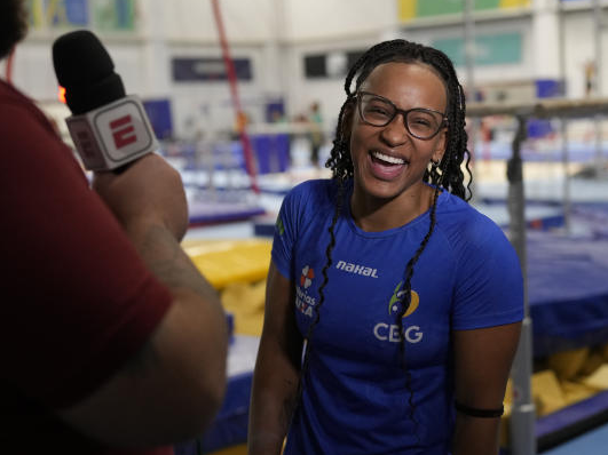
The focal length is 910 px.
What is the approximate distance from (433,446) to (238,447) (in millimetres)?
1949

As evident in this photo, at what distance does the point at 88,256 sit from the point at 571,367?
12.1 feet

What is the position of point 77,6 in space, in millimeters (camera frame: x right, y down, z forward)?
(-4943, -4846, 20752)

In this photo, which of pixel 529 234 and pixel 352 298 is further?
pixel 529 234

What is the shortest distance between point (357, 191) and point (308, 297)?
197mm

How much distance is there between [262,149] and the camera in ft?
44.3

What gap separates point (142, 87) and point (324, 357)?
21.7m

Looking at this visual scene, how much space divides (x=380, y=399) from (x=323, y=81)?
2300 cm

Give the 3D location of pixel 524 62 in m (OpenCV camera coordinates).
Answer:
(4.97, -3.73, 20.30)

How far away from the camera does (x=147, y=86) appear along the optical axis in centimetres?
2240

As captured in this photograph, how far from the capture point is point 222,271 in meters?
4.32

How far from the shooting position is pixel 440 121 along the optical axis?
4.81ft

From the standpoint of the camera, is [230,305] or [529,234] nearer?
[230,305]

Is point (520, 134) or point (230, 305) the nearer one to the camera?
point (520, 134)

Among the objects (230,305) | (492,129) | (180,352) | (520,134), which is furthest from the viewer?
(492,129)

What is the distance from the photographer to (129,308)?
672mm

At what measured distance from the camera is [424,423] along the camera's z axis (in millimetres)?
1380

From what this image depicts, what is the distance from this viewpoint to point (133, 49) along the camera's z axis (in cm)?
2217

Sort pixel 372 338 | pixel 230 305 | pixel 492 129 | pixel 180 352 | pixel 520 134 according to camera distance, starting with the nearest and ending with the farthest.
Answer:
pixel 180 352 → pixel 372 338 → pixel 520 134 → pixel 230 305 → pixel 492 129

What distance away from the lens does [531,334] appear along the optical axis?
3468mm

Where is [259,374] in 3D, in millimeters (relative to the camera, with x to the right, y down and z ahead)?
(-75, 248, 1526)

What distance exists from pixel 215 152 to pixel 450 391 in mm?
12900

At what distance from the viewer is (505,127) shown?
17.9 meters
